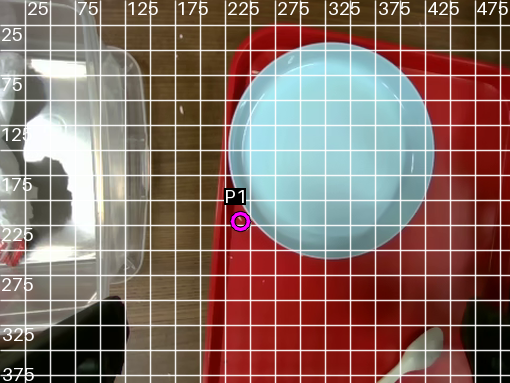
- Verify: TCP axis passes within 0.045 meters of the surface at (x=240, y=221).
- nope
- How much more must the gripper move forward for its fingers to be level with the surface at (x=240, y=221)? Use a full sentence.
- The remaining forward travel before the fingers are even with the surface at (x=240, y=221) is 0.193 meters.
